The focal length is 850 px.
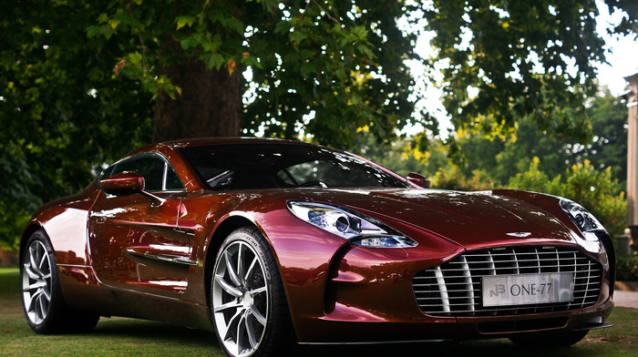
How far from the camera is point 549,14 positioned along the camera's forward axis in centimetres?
1389

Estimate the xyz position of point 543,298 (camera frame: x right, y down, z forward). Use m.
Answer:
(1.08, 0.58, 4.12)

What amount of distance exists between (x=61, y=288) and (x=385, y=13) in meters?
9.09

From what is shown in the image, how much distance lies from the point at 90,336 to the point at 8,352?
1.07 m

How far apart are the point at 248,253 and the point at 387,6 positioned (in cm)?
1020

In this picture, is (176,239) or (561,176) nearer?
(176,239)

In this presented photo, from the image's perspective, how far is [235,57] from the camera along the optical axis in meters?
8.99

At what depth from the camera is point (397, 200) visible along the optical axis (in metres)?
4.48

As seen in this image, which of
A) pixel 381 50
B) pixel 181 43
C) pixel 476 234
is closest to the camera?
pixel 476 234

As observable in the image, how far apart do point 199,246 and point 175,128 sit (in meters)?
6.05

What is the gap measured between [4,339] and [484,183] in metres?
51.4

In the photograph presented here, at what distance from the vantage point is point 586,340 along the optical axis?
18.0 ft

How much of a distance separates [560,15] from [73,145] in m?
10.3

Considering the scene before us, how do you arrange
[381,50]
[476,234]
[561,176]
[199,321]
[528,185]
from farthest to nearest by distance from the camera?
1. [561,176]
2. [528,185]
3. [381,50]
4. [199,321]
5. [476,234]

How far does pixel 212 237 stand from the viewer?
4.61m

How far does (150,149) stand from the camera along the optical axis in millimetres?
6016

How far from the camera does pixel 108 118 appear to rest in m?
17.2

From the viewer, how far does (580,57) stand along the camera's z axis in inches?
579

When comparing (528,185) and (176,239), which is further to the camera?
(528,185)

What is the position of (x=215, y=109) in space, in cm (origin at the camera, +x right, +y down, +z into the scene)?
(-128, -85, 1060)

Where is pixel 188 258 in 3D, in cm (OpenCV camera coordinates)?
(-74, 45, 480)

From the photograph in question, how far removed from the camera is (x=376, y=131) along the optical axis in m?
13.2

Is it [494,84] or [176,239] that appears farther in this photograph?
[494,84]
